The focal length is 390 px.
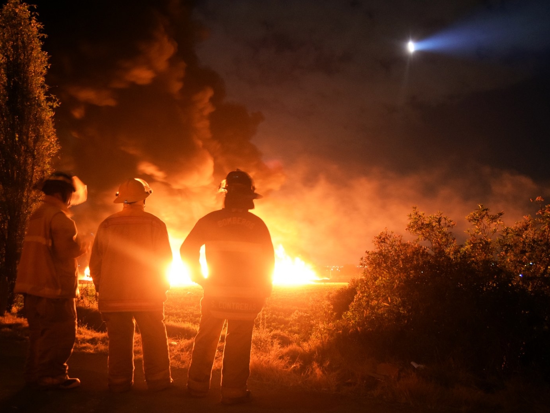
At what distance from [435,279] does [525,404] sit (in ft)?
9.71

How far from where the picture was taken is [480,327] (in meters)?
6.15

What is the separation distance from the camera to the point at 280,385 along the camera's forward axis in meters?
4.40

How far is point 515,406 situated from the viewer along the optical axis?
400 cm

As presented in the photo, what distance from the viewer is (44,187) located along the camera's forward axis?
412cm

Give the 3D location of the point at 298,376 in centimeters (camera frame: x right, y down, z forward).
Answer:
(28, 206, 478)

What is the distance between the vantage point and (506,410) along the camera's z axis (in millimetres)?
3741

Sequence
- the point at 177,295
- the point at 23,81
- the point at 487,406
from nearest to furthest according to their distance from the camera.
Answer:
the point at 487,406 < the point at 23,81 < the point at 177,295

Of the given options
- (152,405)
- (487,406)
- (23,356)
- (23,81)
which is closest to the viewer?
(152,405)

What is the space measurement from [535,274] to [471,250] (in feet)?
3.56

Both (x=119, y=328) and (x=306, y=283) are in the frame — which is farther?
(x=306, y=283)

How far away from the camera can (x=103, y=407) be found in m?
3.12

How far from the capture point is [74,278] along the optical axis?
3996 millimetres

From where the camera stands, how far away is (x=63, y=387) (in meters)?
3.57

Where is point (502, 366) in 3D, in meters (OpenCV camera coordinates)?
(3.31, 2.33, 5.69)

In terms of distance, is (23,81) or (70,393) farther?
(23,81)

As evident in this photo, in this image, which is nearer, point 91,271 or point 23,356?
point 91,271

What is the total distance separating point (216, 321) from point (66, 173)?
89.4 inches

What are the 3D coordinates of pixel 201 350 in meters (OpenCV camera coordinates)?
(-0.67, 1.31, 3.60)

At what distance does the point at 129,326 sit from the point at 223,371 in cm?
104

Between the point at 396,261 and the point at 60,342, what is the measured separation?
614cm

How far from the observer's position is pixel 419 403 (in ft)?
12.3

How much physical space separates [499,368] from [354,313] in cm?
305
